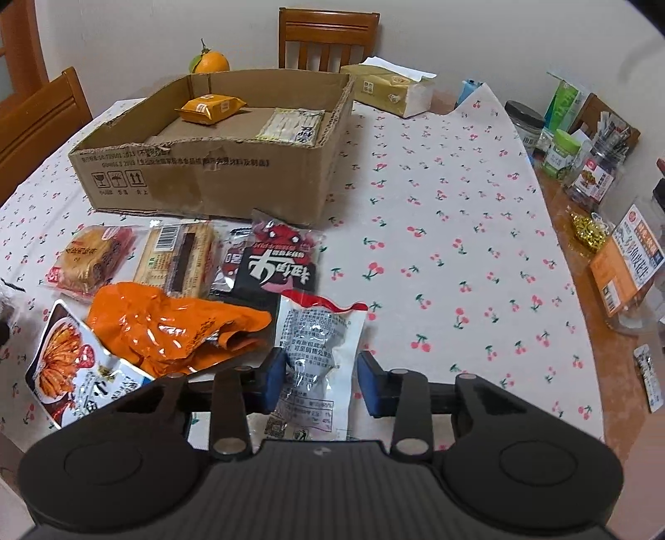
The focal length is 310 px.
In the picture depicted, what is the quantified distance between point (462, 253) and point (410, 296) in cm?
7.4

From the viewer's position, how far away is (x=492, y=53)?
83.9 cm

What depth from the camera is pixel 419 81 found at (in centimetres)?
39.4

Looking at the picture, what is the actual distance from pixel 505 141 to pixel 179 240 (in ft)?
1.408

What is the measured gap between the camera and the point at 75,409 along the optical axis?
14.1 cm

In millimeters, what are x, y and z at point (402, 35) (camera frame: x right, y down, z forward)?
(316, -979, 887)

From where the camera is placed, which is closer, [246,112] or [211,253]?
[211,253]

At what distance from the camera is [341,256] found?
23.8cm

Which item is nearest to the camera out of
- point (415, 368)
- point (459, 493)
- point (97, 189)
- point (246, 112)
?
point (459, 493)

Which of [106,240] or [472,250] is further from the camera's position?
[472,250]

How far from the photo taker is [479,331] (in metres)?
0.203

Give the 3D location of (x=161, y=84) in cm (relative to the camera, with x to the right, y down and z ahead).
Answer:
(-37.2, -46.4, 53.3)

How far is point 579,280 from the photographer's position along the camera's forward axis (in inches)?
9.56

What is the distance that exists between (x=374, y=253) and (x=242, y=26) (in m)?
1.311

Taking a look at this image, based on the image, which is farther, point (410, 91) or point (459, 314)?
point (410, 91)

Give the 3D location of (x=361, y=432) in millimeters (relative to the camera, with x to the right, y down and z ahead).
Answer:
(22, 82, 157)

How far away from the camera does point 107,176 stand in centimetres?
22.1

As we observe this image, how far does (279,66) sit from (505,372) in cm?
127.5

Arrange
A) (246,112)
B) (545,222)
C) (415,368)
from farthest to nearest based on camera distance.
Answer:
(246,112), (545,222), (415,368)

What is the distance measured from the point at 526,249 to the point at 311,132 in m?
0.252

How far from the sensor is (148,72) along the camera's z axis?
1.097m

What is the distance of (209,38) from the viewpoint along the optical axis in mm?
968

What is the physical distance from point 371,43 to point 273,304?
1.187m
